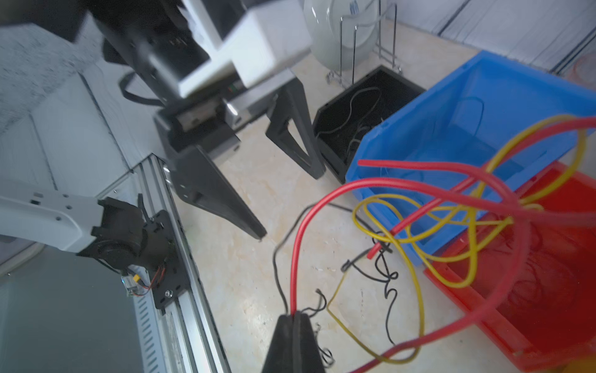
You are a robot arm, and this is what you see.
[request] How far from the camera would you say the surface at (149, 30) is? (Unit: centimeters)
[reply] 14.5 cm
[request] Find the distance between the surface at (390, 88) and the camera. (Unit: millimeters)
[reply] 390 mm
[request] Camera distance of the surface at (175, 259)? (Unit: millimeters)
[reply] 394 mm
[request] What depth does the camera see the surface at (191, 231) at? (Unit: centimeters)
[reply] 43.1 cm
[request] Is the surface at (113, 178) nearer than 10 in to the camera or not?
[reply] no
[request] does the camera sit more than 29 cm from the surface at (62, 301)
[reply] yes
